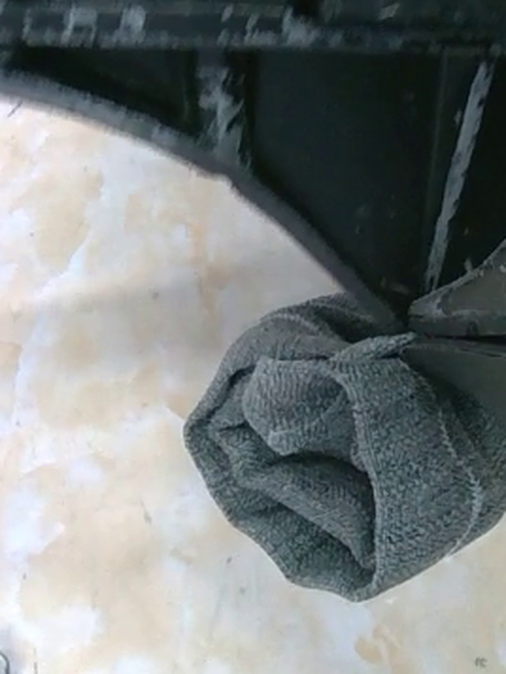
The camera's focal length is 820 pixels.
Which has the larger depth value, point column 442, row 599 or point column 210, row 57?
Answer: Point column 442, row 599.
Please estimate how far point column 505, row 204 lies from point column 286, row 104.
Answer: 41 mm.
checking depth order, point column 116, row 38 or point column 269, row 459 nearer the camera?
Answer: Point column 116, row 38.
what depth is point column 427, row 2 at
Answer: 100 mm.
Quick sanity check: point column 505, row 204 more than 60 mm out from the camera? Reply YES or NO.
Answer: YES.
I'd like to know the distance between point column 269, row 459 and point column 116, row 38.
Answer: 85 mm.
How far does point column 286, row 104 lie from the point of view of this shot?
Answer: 126 mm.
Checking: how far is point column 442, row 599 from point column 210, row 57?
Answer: 134 mm.
